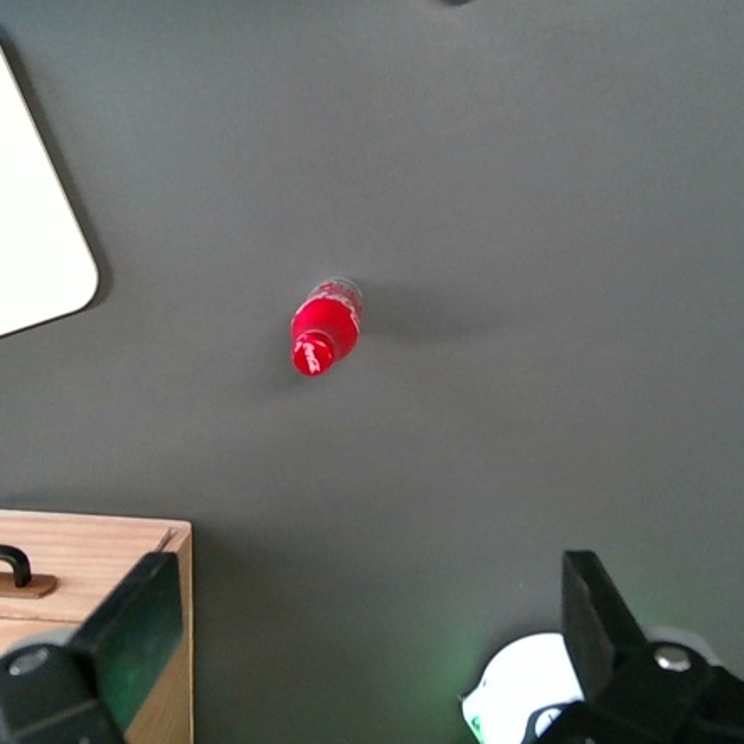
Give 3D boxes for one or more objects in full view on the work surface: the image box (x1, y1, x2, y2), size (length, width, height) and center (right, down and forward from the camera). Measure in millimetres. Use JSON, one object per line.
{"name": "red bottle", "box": [291, 278, 362, 375], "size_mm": [43, 37, 183], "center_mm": [-33, -44, 516]}

